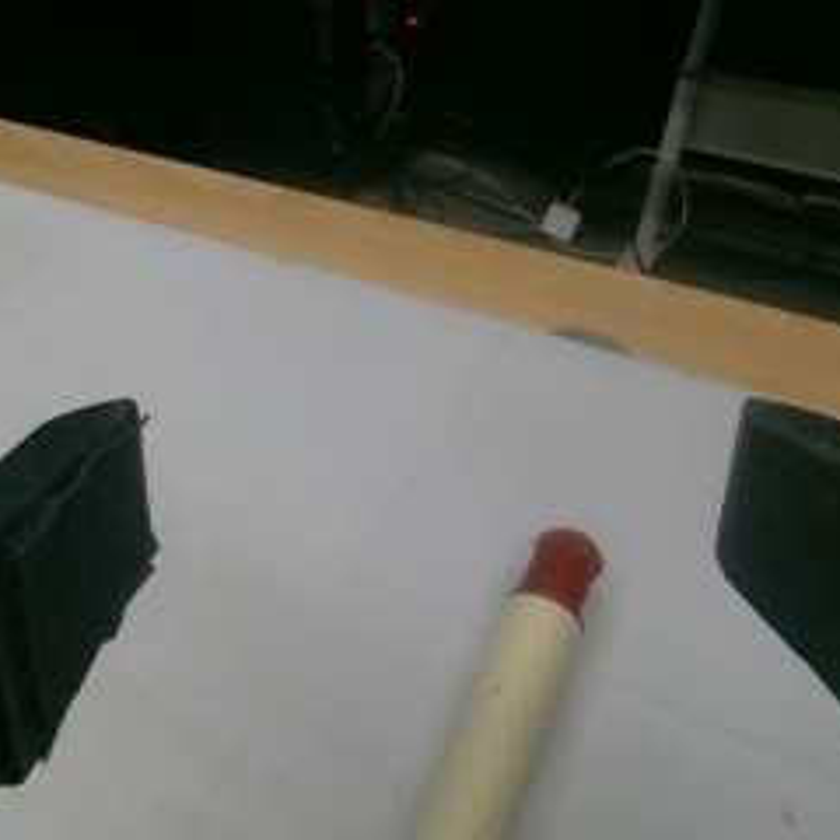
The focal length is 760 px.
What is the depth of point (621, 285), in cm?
40.2
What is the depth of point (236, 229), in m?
0.45
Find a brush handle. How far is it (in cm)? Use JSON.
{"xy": [495, 743], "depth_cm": 19.0}
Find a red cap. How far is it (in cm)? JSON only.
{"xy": [568, 561], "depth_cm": 22.4}
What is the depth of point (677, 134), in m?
1.38
